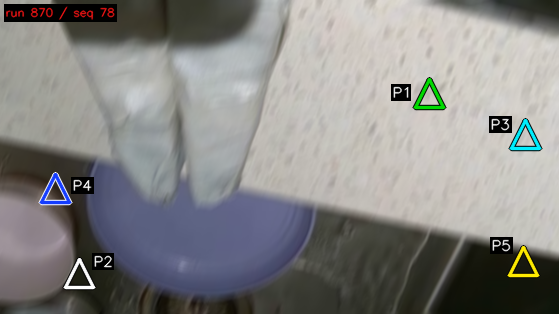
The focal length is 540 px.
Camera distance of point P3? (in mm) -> 235
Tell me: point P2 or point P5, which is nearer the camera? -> point P5
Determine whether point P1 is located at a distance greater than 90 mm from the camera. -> yes
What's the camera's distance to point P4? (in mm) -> 480
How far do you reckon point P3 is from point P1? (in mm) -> 46
